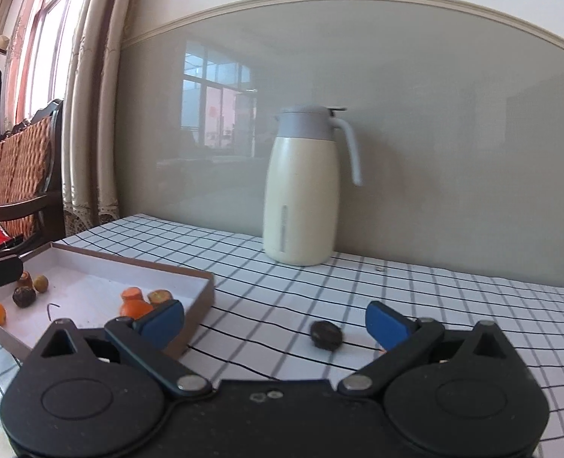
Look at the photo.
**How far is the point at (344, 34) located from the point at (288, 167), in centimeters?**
Straight line: 31.5cm.

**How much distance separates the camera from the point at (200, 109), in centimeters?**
It's about 61.2cm away.

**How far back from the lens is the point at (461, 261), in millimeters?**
483mm.

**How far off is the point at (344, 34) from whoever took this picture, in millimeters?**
Somewhere near 458mm.

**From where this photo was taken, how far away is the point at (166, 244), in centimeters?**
Around 53.6cm.

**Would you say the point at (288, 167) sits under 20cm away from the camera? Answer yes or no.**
no

